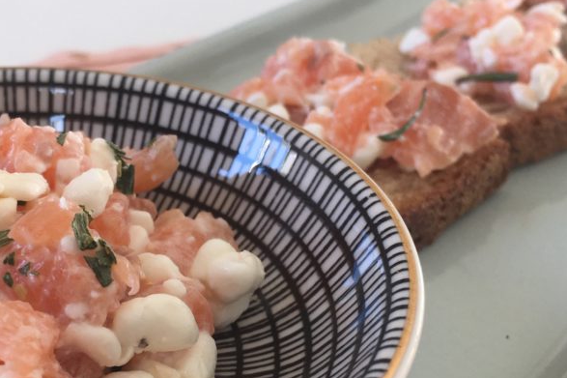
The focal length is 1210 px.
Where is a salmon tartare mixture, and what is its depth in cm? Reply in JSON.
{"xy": [369, 106], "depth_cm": 27.5}
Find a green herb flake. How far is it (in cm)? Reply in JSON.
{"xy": [489, 76], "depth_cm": 30.2}
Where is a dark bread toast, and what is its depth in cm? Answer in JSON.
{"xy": [524, 122], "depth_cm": 29.3}
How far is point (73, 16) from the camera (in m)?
0.37
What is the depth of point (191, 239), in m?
0.22
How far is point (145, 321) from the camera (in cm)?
20.0
